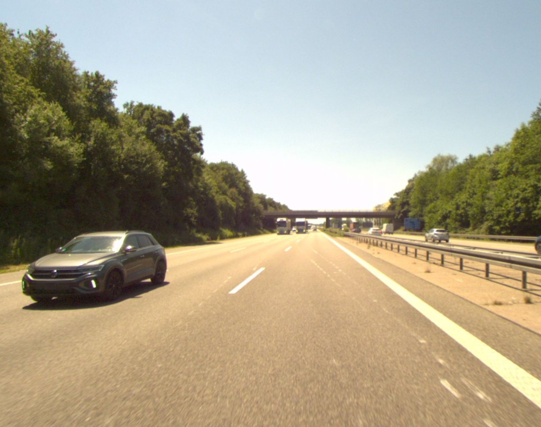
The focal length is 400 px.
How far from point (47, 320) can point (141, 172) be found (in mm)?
32193

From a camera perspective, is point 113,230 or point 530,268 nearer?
point 530,268

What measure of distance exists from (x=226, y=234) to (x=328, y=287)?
188 ft

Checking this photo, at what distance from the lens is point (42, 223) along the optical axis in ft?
97.9

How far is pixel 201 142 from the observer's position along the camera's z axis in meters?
52.8

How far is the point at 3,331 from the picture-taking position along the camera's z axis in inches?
292

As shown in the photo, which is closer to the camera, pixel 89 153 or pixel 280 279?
pixel 280 279

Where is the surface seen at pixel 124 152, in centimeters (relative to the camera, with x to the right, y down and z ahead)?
(-1249, -523, 3733)

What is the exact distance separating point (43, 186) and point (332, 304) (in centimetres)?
2317

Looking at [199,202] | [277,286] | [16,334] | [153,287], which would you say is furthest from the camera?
[199,202]

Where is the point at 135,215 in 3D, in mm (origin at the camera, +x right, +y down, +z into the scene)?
(-12270, 273, 39261)

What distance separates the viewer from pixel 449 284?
10.3 metres

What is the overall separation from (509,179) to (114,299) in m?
58.0

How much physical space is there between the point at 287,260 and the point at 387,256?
504 centimetres

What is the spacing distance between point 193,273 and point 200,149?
123 feet

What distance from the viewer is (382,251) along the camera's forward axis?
23.8 m

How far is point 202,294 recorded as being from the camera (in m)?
10.5

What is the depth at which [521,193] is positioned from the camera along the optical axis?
48875 millimetres

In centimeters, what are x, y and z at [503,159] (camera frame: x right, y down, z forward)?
(3677, -843, 5964)

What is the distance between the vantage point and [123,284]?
981 cm

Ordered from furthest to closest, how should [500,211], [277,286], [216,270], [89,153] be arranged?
[500,211] > [89,153] > [216,270] > [277,286]

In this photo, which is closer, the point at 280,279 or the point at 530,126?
the point at 280,279

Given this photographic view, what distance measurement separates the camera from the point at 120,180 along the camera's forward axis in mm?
36525
